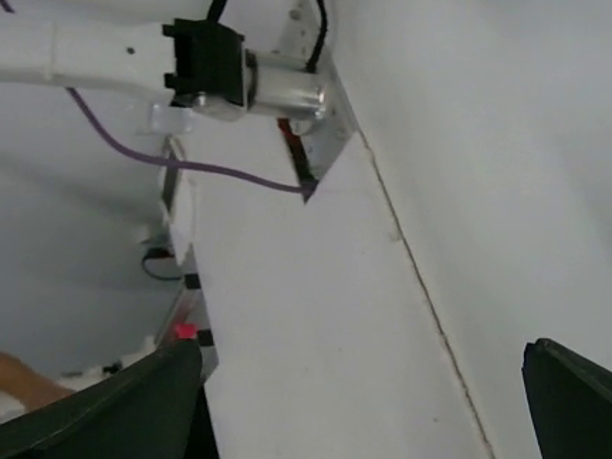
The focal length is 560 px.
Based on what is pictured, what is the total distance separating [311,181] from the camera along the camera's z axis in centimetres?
64.9

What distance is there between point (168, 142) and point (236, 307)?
44.3 cm

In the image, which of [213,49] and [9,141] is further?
[9,141]

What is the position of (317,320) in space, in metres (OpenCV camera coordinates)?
(0.014, 0.104, 0.636)

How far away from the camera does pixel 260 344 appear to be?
0.78m

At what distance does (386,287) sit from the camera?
20.58 inches

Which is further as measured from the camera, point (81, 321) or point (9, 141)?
point (81, 321)

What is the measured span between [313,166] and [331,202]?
0.182ft

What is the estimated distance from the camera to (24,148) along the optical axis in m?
1.14

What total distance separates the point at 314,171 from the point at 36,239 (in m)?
0.97

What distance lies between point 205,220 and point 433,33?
1.917ft

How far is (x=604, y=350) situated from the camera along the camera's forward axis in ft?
1.08

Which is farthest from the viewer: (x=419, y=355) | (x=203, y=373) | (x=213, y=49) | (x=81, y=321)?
(x=81, y=321)

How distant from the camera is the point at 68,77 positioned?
510 mm

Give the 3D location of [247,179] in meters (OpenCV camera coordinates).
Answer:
(-0.078, -0.068, 0.797)

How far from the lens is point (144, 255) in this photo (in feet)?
4.96

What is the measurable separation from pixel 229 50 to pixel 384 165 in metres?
0.18

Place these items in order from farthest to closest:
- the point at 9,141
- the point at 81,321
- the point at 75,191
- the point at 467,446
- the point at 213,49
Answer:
the point at 81,321 > the point at 75,191 > the point at 9,141 > the point at 213,49 > the point at 467,446

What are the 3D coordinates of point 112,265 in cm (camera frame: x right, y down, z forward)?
(-50.1, 9.6, 152.7)

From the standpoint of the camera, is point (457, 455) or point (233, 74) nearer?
point (457, 455)

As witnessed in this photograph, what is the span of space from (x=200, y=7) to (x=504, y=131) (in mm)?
687

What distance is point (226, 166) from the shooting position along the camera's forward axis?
0.88 m

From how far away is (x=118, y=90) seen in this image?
53.1cm
